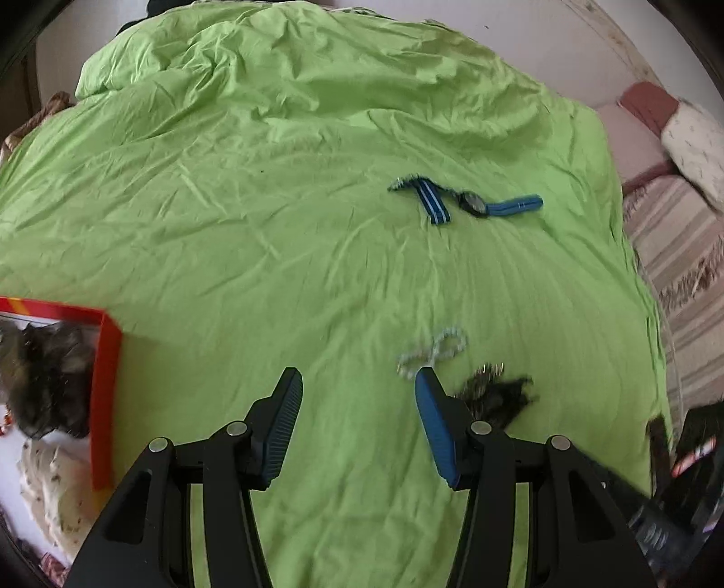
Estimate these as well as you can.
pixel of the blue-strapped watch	471,204
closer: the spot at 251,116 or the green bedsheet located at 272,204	the green bedsheet located at 272,204
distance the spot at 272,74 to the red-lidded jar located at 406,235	red-lidded jar not visible
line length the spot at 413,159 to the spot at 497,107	18.2 cm
